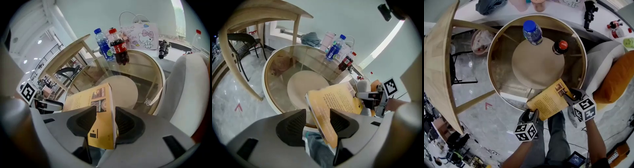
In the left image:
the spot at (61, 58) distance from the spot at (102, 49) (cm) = 51.7
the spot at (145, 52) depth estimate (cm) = 30.2
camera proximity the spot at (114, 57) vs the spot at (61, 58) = spot at (114, 57)
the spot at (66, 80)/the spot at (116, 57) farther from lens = spot at (66, 80)
